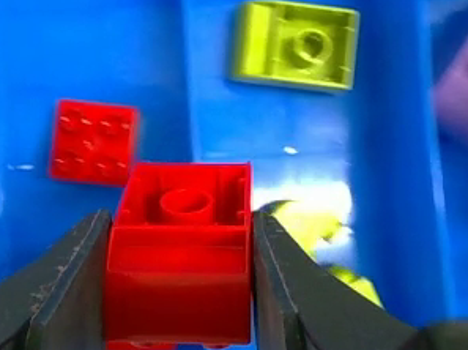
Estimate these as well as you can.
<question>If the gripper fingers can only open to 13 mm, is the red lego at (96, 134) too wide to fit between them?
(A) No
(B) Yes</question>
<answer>B</answer>
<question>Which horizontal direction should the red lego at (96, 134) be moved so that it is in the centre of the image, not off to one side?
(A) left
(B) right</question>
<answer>B</answer>
